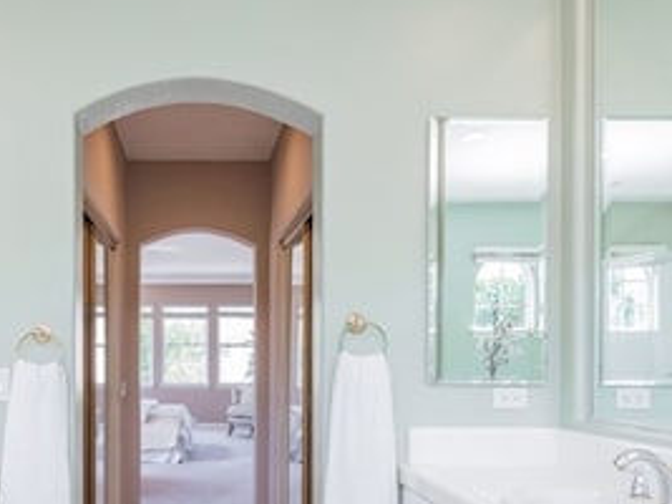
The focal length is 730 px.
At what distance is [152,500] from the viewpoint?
5.83 metres

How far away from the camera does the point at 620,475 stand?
221 centimetres

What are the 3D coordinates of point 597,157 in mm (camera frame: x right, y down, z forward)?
(791, -275, 2590)

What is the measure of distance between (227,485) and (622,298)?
504 cm

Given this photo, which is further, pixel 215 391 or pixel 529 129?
pixel 215 391

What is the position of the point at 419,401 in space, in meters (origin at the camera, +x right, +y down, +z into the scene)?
(0.26, 0.51, 2.52)

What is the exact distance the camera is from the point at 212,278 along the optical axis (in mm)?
11234

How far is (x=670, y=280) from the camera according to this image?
7.39ft

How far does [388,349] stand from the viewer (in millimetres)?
2518

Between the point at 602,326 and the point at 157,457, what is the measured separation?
21.1 feet

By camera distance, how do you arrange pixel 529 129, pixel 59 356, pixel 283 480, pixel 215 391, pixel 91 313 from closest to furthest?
1. pixel 59 356
2. pixel 529 129
3. pixel 91 313
4. pixel 283 480
5. pixel 215 391

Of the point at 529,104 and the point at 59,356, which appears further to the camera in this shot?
the point at 529,104

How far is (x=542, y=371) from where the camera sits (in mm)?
2621

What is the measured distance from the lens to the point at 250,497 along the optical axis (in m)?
6.09

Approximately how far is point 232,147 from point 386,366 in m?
2.77

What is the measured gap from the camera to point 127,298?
5054 millimetres

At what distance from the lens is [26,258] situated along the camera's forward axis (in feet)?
7.61

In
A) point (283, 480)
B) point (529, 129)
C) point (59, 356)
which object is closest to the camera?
point (59, 356)

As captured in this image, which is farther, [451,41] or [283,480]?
[283,480]

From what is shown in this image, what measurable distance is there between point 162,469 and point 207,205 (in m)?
3.58

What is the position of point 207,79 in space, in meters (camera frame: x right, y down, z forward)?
(-0.45, -0.57, 2.52)

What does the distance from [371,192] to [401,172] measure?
0.12 meters

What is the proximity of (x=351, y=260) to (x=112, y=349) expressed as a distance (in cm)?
238
